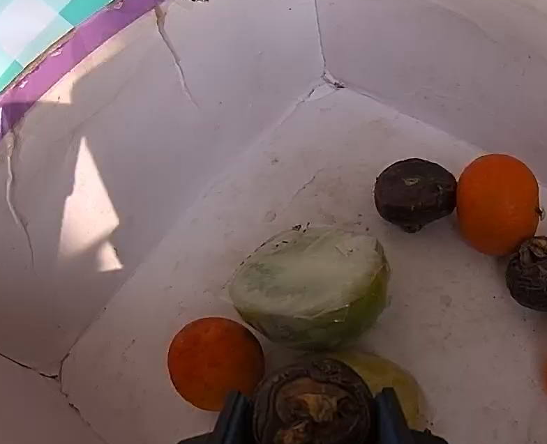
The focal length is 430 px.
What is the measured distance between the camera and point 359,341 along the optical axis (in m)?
0.174

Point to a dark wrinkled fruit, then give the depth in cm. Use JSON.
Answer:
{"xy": [310, 432], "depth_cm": 9.6}

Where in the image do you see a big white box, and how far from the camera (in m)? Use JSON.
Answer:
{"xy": [244, 83], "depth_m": 0.225}

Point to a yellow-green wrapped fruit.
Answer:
[395,383]

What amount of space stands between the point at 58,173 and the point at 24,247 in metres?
0.033

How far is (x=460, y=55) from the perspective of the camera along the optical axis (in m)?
0.189

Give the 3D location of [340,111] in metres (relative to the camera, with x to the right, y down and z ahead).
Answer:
(0.039, -0.067, 0.251)

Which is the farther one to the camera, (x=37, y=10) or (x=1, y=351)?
(x=37, y=10)

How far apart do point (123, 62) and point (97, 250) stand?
0.087 meters

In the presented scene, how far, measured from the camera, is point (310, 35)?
0.235 metres

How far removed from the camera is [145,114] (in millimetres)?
190

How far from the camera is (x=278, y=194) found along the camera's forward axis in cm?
22.5

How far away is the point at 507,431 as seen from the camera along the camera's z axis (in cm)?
13.9

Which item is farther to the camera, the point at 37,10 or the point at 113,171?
the point at 37,10

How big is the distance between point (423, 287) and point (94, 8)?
0.350 meters

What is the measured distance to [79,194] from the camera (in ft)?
0.581

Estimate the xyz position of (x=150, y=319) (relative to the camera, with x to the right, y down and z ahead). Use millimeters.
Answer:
(-60, 45, 198)

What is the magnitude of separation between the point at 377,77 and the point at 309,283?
5.72 inches

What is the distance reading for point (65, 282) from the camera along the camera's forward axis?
7.20 inches

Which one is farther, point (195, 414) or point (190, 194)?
point (190, 194)
